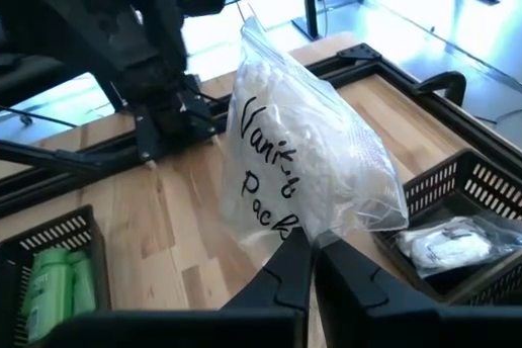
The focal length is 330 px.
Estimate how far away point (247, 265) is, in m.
0.371
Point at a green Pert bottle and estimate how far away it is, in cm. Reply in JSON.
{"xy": [51, 301], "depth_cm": 32.6}
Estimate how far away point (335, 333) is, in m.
0.075
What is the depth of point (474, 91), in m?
1.817
